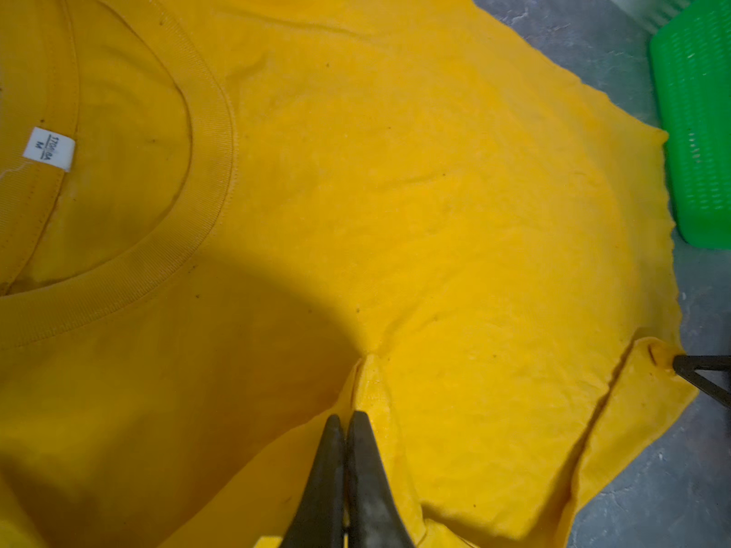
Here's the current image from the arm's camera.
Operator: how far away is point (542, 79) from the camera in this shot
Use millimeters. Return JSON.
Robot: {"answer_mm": 327}
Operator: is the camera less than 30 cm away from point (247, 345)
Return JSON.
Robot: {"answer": true}
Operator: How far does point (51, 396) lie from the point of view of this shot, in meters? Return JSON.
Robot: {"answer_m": 0.121}
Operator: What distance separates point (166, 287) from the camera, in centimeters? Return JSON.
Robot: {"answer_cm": 14.5}
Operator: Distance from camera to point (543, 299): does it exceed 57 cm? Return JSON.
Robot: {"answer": false}
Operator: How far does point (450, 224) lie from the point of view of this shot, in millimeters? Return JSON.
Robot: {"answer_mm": 241}
